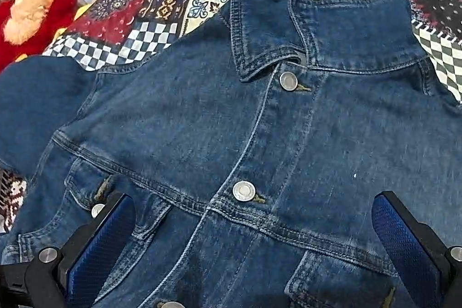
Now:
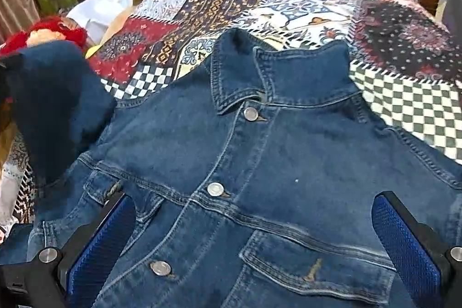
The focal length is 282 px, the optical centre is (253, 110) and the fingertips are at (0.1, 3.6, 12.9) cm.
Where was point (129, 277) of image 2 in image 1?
out of view
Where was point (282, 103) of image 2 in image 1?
[329, 67]
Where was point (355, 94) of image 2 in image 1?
[423, 58]
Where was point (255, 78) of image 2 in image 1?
[292, 32]
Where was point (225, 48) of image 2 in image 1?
out of view
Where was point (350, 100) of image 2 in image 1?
[417, 67]
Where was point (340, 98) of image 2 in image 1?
[405, 63]
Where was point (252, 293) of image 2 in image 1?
out of view
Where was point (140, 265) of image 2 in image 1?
out of view
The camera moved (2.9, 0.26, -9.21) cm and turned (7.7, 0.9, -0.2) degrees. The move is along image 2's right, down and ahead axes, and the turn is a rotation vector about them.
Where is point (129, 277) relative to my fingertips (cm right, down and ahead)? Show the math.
Same point in image 1: out of view, so can't triangulate
Depth by eye ≈ 18.8 cm
Right of the camera ≈ -10.4 cm
Down from the camera ≈ 13.8 cm
Offset = (right, down, depth) − fingertips = (-10.4, 13.8, 18.8) − (0.1, 3.6, 12.9) = (-10.5, 10.2, 5.9) cm
If I closed now, would that point be between the fingertips? no
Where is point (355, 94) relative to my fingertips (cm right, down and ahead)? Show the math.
Same point in image 1: (423, 58)
Lens distortion: too large to triangulate
Depth by eye ≈ 31.5 cm
Right of the camera ≈ 11.9 cm
Down from the camera ≈ -2.0 cm
Offset = (right, down, depth) − fingertips = (11.9, -2.0, 31.5) − (0.1, 3.6, 12.9) = (11.8, -5.6, 18.6) cm
If I closed now, would that point be between the fingertips? no
